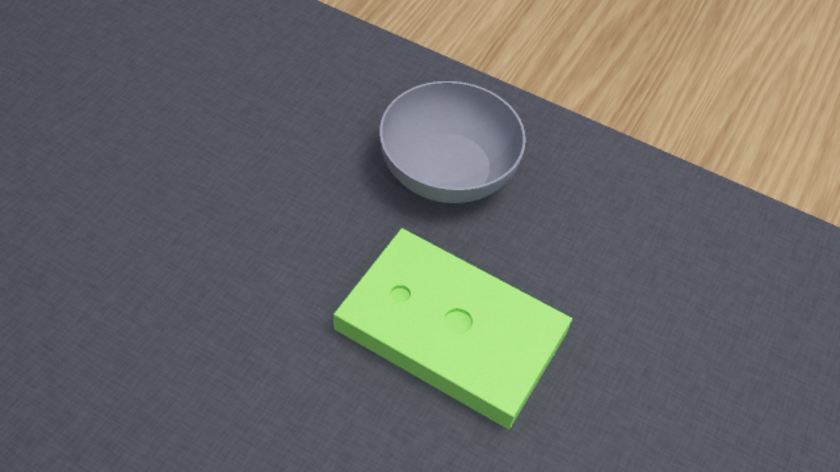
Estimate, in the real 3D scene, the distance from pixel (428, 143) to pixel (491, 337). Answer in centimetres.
approx. 16.6 cm
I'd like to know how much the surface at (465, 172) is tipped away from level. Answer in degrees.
approx. 0°
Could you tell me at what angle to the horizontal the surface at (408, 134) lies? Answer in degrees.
approx. 42°
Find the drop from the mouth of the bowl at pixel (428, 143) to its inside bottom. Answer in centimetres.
approx. 3.2 cm
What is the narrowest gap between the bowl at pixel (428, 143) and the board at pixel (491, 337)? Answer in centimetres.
approx. 2.8 cm
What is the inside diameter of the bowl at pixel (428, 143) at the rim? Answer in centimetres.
approx. 9.3 cm
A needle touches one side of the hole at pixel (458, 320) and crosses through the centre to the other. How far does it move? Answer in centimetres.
approx. 1.7 cm
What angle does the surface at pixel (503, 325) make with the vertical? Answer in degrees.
approx. 90°
